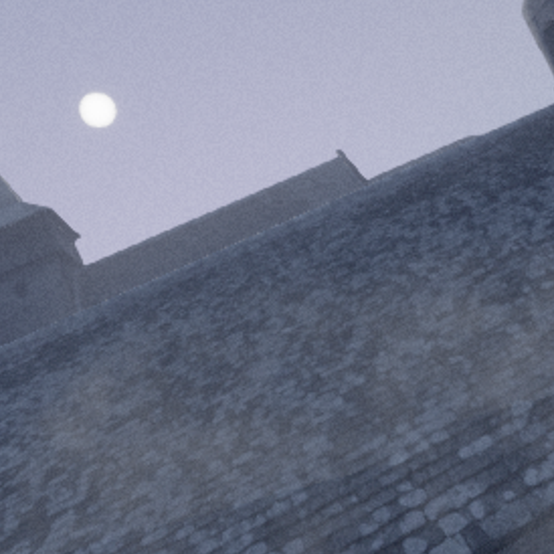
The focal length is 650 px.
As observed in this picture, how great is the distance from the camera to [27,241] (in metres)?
26.3

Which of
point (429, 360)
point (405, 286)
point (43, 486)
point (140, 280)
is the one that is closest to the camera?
point (429, 360)

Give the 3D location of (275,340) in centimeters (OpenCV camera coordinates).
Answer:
(4, 120, 1245)

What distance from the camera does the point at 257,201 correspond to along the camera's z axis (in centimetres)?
2836

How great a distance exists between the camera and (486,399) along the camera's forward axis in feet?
32.3

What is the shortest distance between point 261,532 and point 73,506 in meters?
3.36

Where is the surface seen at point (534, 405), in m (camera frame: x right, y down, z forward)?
(3.95, 1.96, 9.48)

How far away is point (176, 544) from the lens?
9678 millimetres

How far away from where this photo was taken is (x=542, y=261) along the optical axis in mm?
11785

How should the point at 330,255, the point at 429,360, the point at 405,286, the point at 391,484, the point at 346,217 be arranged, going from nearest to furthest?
the point at 391,484 → the point at 429,360 → the point at 405,286 → the point at 330,255 → the point at 346,217

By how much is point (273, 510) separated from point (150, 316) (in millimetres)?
6140

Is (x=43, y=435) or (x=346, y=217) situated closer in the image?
(x=43, y=435)

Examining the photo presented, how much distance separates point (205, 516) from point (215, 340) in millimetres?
3934

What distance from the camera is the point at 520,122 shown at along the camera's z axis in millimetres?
15984

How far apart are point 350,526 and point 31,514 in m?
5.36

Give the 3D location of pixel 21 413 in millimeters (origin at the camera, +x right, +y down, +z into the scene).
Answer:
(-4821, 2615, 13293)

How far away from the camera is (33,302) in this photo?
2614 centimetres

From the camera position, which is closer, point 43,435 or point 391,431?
point 391,431

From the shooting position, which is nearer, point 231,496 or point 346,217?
point 231,496

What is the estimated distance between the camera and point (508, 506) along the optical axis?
8.43 m

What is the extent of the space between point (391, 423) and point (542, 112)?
1027cm

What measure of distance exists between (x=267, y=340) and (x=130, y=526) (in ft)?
13.1

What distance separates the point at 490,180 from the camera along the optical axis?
14369mm
